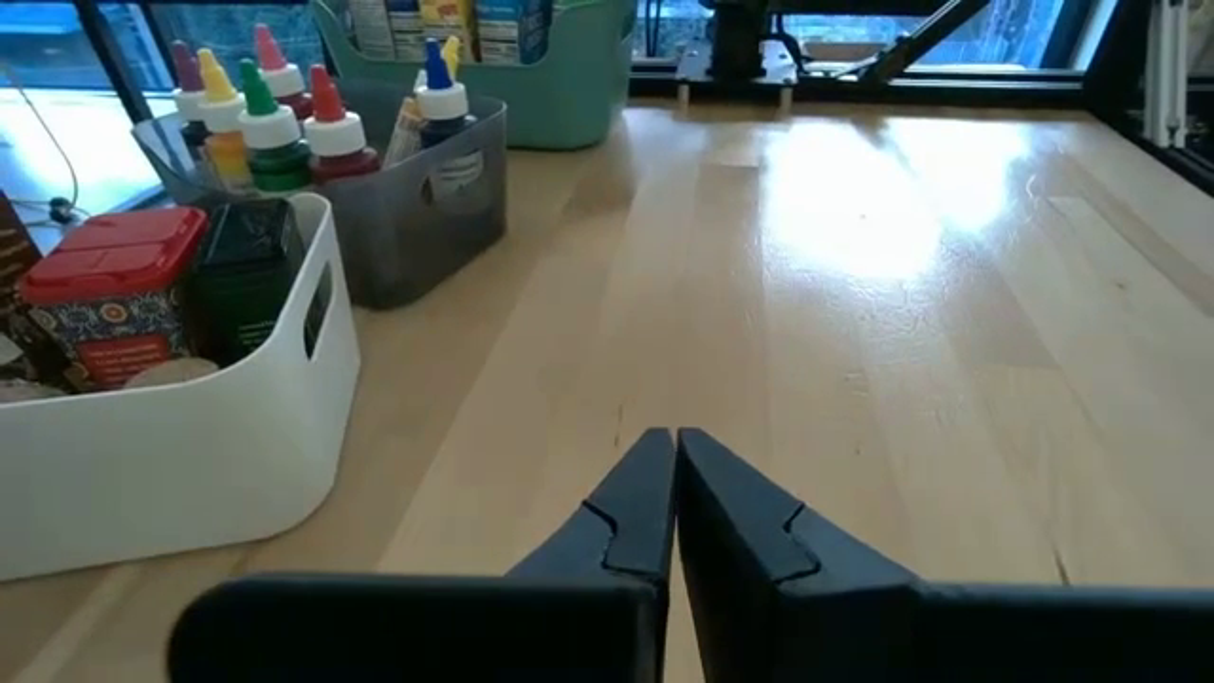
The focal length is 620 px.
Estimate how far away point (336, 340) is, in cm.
26.7
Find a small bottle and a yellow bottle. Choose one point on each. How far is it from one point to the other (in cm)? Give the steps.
Small bottle: pixel (344, 158), depth ≈ 31.1 cm
Yellow bottle: pixel (224, 101), depth ≈ 33.7 cm
Gap across the image ≈ 8.8 cm
Depth gap = 33.7 - 31.1 = 2.6 cm
Distance = sqrt(gap across the image^2 + depth gap^2) = sqrt(8.8^2 + 2.6^2) = 9.2 cm
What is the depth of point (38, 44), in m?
3.138
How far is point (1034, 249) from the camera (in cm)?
39.3
